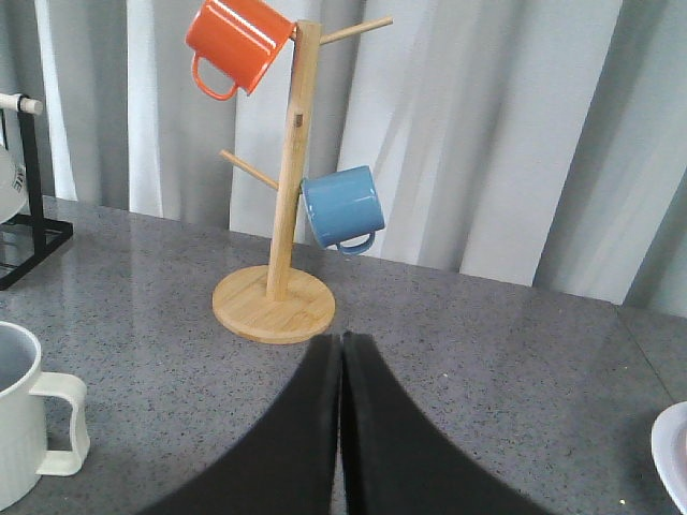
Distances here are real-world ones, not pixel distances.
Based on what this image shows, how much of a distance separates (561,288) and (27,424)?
2.025ft

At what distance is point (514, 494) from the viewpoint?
0.061 m

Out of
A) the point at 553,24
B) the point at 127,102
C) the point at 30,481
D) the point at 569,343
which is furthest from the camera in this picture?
the point at 127,102

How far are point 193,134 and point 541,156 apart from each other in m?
0.433

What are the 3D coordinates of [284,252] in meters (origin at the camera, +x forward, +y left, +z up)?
(0.538, 0.064, -0.006)

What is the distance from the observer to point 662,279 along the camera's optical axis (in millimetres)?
702

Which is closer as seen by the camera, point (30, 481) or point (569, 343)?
point (30, 481)

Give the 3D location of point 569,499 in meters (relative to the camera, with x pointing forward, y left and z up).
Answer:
(0.411, -0.172, -0.196)

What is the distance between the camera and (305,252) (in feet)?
2.243

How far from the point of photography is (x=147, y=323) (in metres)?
0.512

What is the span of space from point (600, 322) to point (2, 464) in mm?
613

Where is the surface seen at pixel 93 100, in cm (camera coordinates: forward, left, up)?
(67.2, 32.1, 18.6)

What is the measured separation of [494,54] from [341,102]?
0.596 feet

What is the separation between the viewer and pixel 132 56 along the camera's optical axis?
24.47 inches

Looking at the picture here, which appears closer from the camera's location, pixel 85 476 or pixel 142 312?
pixel 85 476

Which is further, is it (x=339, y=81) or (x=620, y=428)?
(x=339, y=81)

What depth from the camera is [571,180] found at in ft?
2.107

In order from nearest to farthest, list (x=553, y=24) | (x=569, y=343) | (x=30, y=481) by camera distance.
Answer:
(x=30, y=481) → (x=553, y=24) → (x=569, y=343)

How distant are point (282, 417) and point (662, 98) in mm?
629

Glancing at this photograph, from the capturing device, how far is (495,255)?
0.684 metres

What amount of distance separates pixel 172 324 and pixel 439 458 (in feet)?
1.593

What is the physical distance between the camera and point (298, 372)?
9.4 centimetres

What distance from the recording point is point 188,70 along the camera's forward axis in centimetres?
64.7
